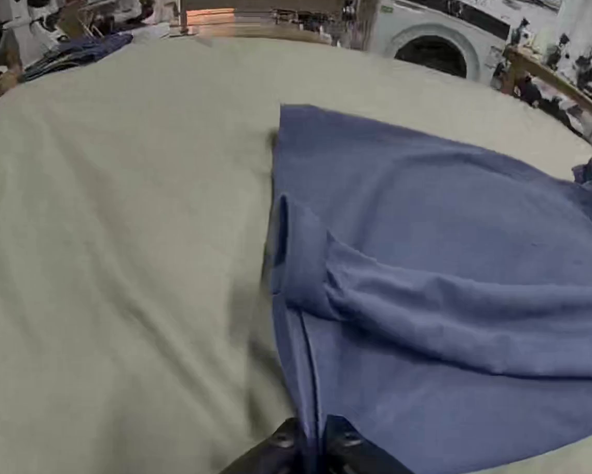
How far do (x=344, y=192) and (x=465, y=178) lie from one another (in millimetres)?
144

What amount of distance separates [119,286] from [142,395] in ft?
0.23

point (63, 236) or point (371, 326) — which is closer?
point (371, 326)

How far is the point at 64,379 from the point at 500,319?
10.87 inches

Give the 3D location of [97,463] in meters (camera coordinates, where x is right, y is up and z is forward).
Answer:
(-0.101, -0.104, 0.093)

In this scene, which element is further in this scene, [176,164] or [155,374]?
[176,164]

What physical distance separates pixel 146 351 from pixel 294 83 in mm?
408

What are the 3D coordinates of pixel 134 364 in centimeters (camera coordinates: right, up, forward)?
(-8.6, -6.3, 13.1)

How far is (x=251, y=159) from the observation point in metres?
0.26

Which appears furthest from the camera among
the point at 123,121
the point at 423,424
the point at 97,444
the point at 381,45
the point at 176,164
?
the point at 381,45

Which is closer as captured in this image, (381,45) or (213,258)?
(213,258)

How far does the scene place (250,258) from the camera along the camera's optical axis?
0.18 meters

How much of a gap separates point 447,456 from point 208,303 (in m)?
0.16

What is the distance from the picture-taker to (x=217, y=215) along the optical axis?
0.20 meters

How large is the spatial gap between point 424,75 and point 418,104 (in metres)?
0.29

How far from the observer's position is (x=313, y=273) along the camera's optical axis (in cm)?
15.9

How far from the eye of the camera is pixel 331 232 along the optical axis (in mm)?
201

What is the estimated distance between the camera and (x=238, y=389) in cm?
13.0

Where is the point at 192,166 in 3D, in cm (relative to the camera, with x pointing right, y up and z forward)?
(-8.8, 6.3, 24.3)

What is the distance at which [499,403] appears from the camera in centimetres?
13.3

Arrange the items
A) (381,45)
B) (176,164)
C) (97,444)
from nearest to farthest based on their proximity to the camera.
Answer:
(97,444) < (176,164) < (381,45)

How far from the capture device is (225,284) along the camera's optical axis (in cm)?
16.9

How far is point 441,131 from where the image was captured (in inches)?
14.68
